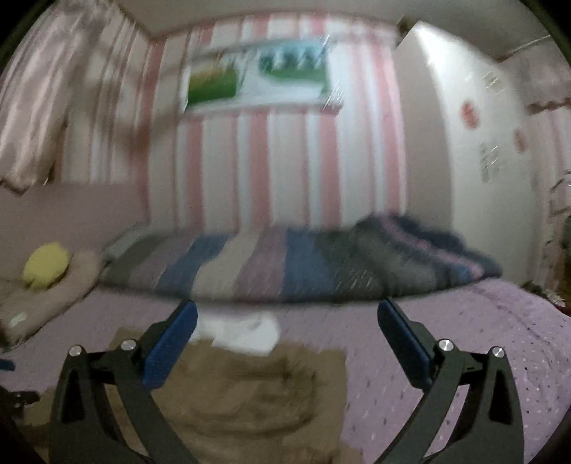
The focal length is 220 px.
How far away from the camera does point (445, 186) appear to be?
3.553ft

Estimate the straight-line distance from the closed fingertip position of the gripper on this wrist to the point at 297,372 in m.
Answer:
0.269

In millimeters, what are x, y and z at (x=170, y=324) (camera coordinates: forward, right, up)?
(78, -49, -37)

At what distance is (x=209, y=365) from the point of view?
31.2cm

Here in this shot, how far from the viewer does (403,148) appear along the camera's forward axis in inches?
60.82

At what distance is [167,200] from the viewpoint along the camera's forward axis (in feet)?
5.302

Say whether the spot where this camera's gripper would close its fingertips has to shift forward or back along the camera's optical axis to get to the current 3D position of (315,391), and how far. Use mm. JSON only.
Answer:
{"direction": "forward", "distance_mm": 155}

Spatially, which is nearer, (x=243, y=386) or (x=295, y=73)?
(x=243, y=386)

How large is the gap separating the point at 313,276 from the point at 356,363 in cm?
34.3

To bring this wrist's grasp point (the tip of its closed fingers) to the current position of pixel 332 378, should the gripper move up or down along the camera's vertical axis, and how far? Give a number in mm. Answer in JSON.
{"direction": "down", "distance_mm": 202}

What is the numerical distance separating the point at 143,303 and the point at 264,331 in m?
0.506

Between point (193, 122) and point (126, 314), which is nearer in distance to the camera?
point (126, 314)

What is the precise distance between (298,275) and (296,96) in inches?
55.65

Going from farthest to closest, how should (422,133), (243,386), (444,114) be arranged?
(422,133)
(444,114)
(243,386)

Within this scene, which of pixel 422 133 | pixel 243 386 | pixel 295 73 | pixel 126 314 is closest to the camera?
pixel 243 386

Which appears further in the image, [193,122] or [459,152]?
[193,122]

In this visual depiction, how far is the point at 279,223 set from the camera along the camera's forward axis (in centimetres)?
165.4

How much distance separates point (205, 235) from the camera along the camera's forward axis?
1.198 meters

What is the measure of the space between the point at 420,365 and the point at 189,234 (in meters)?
1.259

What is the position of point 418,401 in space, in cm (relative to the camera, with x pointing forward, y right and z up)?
(26.0, 23.7, -29.9)

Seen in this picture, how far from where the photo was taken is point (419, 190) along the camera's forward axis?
4.598 feet

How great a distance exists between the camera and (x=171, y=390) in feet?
0.773

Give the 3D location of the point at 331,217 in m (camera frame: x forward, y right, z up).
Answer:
(1.647, 0.335, 0.136)

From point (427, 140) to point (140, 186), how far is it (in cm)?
229.4

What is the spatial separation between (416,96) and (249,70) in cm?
132.6

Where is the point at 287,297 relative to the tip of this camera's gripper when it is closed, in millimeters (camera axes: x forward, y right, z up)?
(539, 1, -157)

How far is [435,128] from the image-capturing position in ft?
3.548
